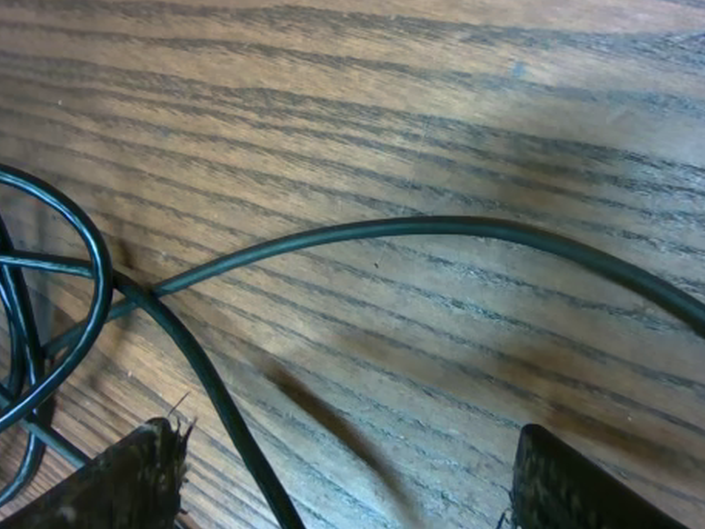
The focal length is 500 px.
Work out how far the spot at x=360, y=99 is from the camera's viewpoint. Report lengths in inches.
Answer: 4.7 inches or so.
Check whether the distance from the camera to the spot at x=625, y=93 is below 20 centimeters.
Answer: Yes
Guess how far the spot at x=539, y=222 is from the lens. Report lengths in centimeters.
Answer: About 10.8 centimeters from the camera.
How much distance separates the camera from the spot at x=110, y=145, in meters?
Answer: Around 0.148 meters.
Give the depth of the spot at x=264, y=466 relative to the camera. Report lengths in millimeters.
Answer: The camera is 131 millimeters from the spot at x=264, y=466.
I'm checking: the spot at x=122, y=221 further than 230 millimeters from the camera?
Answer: No
